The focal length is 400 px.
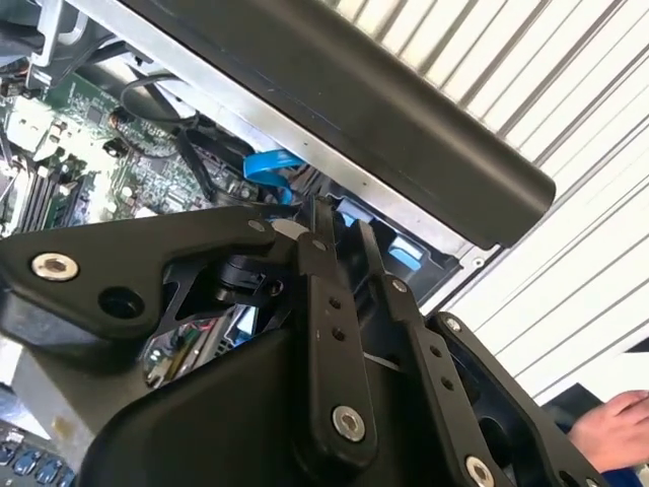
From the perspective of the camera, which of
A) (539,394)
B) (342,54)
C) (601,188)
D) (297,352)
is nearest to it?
(297,352)

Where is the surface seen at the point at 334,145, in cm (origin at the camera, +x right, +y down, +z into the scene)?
(0.4, -3.7, 15.6)

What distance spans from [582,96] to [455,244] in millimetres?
197

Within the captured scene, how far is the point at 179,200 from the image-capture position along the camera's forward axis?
0.344 meters

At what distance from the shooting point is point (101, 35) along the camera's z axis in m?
0.194

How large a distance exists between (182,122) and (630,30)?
0.317 m

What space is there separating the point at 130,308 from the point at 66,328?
0.011 metres

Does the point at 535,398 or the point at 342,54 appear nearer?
the point at 342,54

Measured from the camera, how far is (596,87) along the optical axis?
0.912 ft

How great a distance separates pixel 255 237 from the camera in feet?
0.360

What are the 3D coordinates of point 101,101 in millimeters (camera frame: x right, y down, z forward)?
(-173, -109, 311)

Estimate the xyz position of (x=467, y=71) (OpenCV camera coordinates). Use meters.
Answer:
(0.103, -0.121, 0.283)

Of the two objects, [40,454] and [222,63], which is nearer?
[222,63]

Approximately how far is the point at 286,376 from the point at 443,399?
0.031 meters

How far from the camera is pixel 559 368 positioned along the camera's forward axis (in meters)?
0.416

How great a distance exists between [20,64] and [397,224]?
0.315 meters

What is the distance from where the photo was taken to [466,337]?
0.378 ft

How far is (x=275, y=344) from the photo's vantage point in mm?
83

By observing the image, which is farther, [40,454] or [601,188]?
[40,454]

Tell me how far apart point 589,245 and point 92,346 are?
383 mm

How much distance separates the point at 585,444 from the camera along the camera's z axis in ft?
1.876

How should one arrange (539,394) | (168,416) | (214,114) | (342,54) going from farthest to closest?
1. (539,394)
2. (214,114)
3. (342,54)
4. (168,416)

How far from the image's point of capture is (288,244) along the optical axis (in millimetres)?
121
